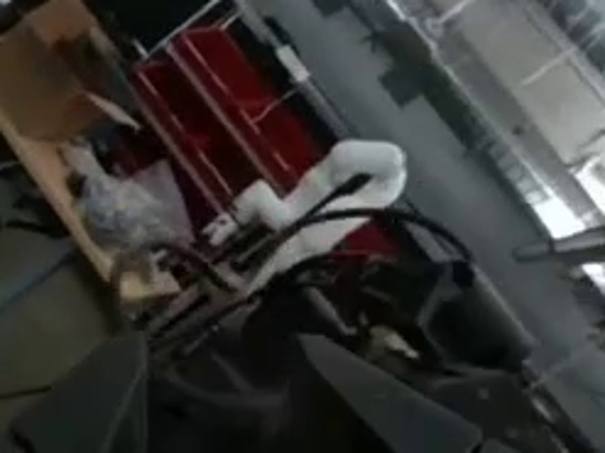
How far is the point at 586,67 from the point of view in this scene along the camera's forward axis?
13.315 ft

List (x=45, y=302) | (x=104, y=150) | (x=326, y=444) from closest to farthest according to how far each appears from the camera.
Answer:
1. (x=326, y=444)
2. (x=104, y=150)
3. (x=45, y=302)

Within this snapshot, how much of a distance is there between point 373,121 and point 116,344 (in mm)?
4853

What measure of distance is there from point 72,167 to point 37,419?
8.087ft

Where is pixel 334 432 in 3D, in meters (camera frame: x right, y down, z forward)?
(0.003, 0.023, 0.089)

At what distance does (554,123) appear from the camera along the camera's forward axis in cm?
453.8

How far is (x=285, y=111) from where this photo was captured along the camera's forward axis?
4706 mm

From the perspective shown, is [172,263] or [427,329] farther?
[172,263]

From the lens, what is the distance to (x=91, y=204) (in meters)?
2.237

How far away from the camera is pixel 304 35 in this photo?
4917 mm

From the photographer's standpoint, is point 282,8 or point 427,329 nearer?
point 427,329

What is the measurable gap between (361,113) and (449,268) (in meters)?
4.451

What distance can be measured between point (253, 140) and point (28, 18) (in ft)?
8.221

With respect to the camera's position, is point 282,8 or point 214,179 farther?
point 282,8

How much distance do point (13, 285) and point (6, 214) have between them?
1321mm

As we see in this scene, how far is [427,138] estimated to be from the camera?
16.040 ft

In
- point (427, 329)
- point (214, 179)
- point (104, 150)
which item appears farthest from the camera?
point (214, 179)

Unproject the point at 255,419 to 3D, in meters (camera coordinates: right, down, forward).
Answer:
(-0.024, 0.097, 0.398)

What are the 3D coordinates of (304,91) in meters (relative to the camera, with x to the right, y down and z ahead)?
(-0.004, -0.785, 4.724)

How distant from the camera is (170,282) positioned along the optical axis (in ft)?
8.263

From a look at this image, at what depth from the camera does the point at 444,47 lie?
4655 millimetres

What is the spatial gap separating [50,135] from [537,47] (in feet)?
9.996

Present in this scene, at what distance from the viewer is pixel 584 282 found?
4.823 m
